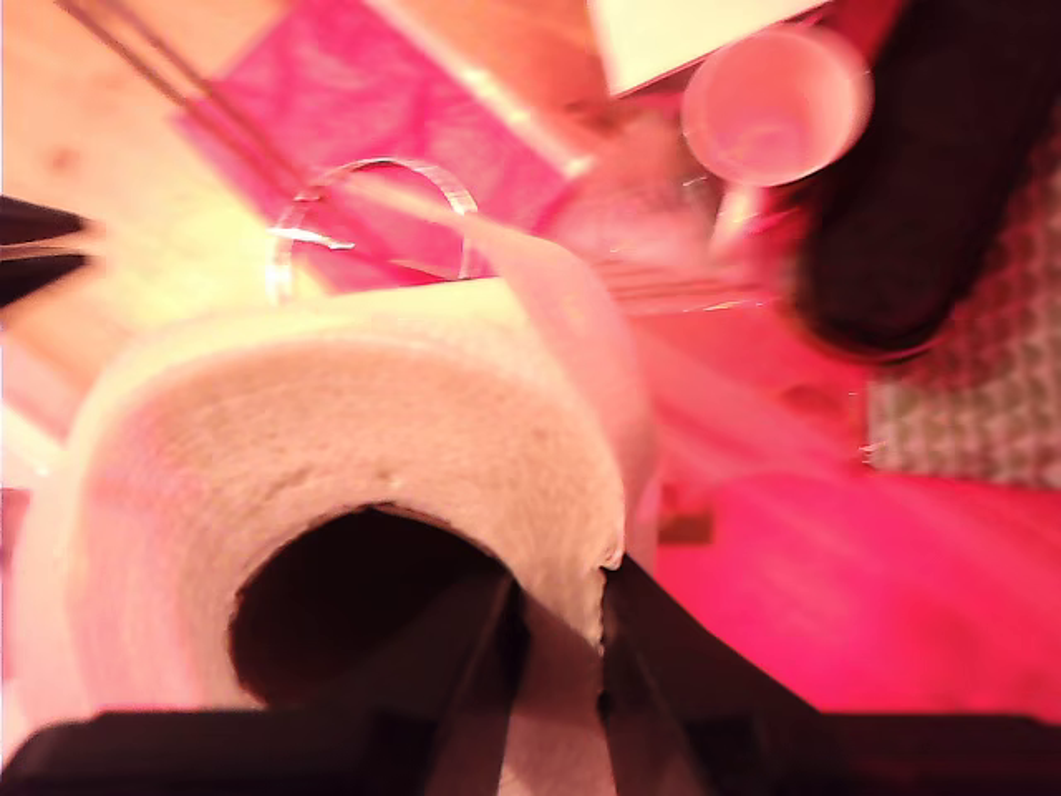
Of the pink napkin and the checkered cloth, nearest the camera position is the checkered cloth.
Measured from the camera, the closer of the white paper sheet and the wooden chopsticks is the white paper sheet.
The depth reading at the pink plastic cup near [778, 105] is 425 millimeters.
